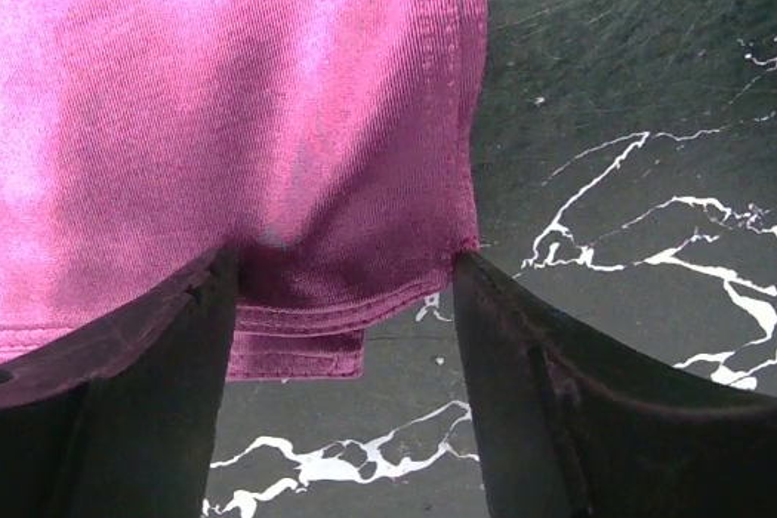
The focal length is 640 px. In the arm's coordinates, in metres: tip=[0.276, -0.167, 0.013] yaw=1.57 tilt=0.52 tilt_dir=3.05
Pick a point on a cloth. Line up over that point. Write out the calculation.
Cloth: pixel (113, 34)
Where the gripper would land: (342, 258)
Offset right in the picture ≈ -0.047 m
Offset up in the picture ≈ 0.052 m
Picture right, in the arm's axes = (cos(yaw), sin(yaw)) = (cos(1.57), sin(1.57)) = (0.001, 1.000)
Picture up, in the arm's axes = (-sin(yaw), cos(yaw)) = (-1.000, 0.001)
Move = offset right · picture right + offset up · picture up = -0.047 · (0.001, 1.000) + 0.052 · (-1.000, 0.001) = (-0.052, -0.047) m
Goal = tip + move = (0.276, -0.167) + (-0.052, -0.047) = (0.224, -0.214) m
Distance to move = √((-0.052)² + (-0.047)²) = 0.070 m
Lined up before the move (within 0.02 m)? 0.070 ≥ 0.02, so no
